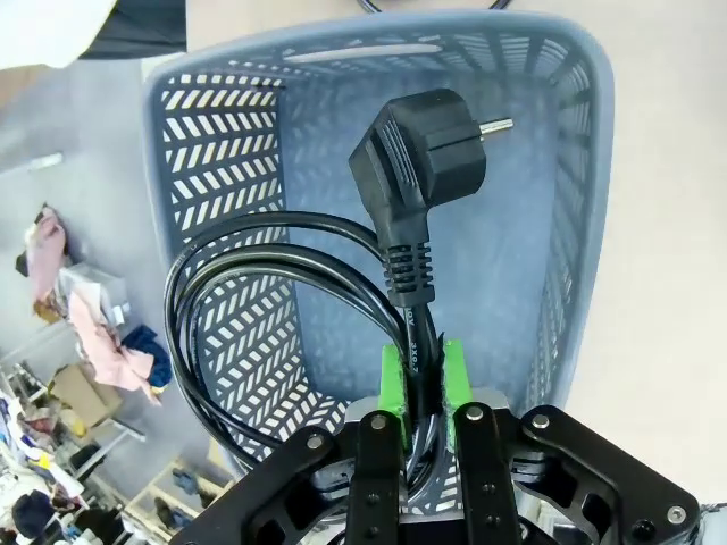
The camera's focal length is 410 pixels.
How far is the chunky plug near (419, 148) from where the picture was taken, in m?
Its depth is about 0.116m.

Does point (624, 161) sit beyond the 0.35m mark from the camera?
Nope.

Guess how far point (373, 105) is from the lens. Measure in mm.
Roughly 263mm.

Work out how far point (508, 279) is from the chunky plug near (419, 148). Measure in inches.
Roughly 7.3in in a straight line.

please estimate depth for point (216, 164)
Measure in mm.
I'd say 246mm.

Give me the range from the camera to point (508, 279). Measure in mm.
Around 277mm.

